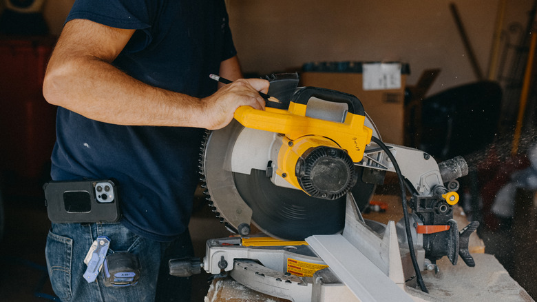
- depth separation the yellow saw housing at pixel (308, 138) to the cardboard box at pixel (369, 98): 1.2 metres.
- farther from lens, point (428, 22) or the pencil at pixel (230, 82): Point (428, 22).
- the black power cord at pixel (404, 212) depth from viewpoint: 1.1 metres.
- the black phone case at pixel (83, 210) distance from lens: 1.2 metres.
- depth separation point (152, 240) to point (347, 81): 1.1 metres.
